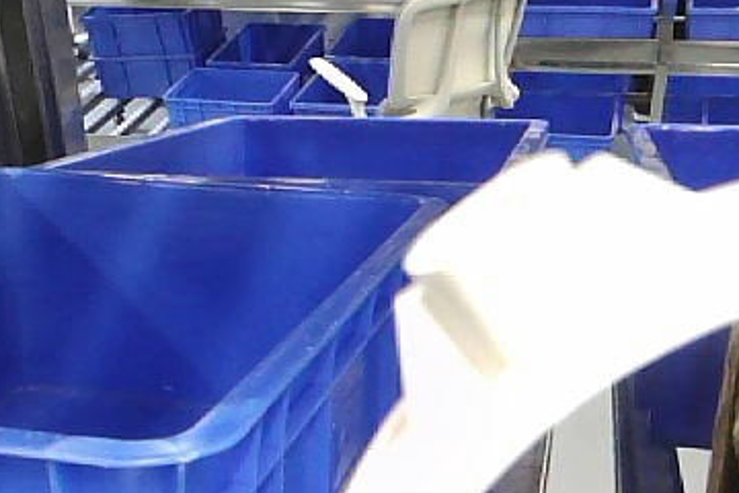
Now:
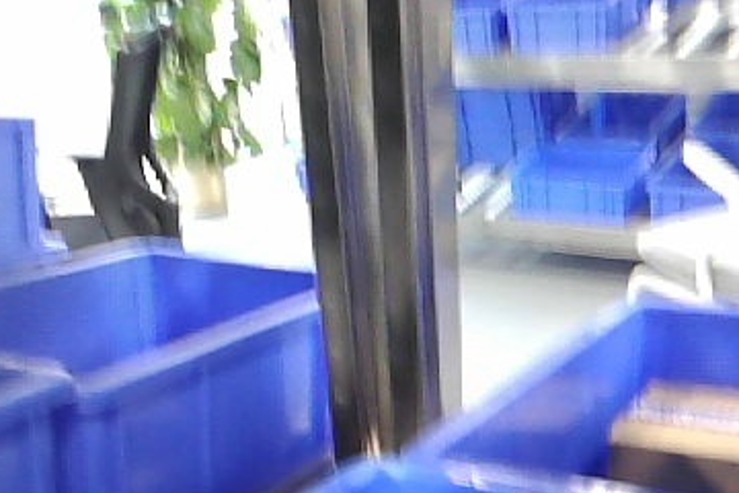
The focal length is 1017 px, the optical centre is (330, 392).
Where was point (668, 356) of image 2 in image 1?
[268, 163]
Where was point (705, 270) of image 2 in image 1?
hidden
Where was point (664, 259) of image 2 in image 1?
hidden
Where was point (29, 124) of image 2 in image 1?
out of view
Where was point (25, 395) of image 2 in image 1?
out of view
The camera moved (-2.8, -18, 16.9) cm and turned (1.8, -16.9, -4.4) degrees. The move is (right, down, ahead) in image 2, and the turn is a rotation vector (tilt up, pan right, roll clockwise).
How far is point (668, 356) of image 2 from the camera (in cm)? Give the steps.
Same point in image 1: (268, 163)
Lens distortion: small
Without the rotation = (268, 163) rotated by (-1.8, 16.9, 4.4) degrees = (589, 198)
Parallax in y = 198 - 356 = -158 px
Pixels from centre = 198 - 392 = -194 px
Depth = (focal length · move down - pixels from centre · move ahead) / parallax = (1017 · (-18) - (-194) · 16.9) / (-158) = (-18306 - (-3278.6)) / (-158) = -15027.4 / (-158) = 95.1 cm
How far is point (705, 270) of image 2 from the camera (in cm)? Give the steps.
Same point in image 1: hidden, so can't triangulate
Depth ≈ 211.7 cm
